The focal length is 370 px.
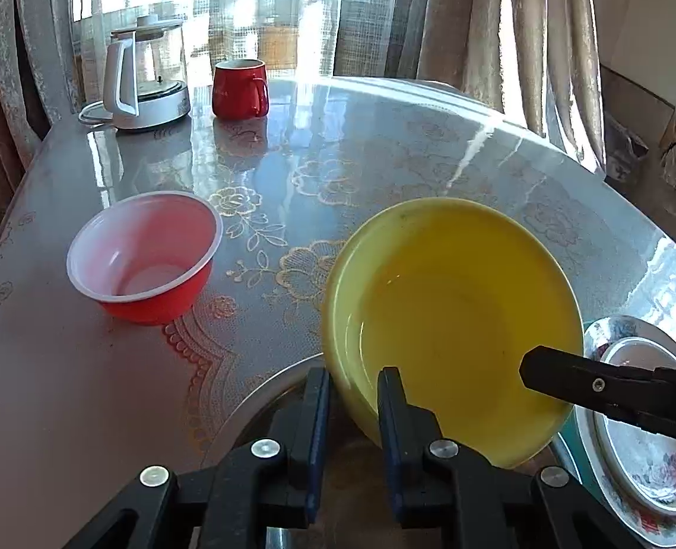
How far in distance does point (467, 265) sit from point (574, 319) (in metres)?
0.06

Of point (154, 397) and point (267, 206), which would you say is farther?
point (267, 206)

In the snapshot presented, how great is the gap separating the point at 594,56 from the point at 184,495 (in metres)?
1.67

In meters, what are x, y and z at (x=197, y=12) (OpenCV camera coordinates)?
(-0.400, -0.733, 0.769)

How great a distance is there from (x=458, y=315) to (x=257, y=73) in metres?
0.48

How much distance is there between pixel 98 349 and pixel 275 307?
13.8 cm

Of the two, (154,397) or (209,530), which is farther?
(154,397)

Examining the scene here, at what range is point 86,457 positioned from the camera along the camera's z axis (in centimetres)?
16.2

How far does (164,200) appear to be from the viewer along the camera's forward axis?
26.2cm

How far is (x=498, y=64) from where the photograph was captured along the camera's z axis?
889mm

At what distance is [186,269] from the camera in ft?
0.91

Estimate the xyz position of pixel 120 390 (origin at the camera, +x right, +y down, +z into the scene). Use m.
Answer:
(-0.142, 0.075, 0.199)

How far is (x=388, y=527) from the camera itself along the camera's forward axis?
0.525 ft

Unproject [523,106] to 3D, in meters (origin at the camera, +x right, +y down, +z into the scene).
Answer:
(0.604, -0.556, 0.994)

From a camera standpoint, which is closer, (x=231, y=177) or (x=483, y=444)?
(x=483, y=444)

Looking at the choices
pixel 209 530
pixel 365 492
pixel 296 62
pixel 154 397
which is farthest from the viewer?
pixel 296 62

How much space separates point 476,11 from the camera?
0.85m

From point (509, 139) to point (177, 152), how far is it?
59.4cm

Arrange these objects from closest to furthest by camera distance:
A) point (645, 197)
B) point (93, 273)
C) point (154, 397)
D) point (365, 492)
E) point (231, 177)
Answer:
point (365, 492), point (154, 397), point (93, 273), point (231, 177), point (645, 197)

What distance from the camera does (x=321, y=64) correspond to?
998 millimetres

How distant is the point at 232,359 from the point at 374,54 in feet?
3.69

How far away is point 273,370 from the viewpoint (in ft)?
0.75

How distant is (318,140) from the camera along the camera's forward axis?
0.49 m
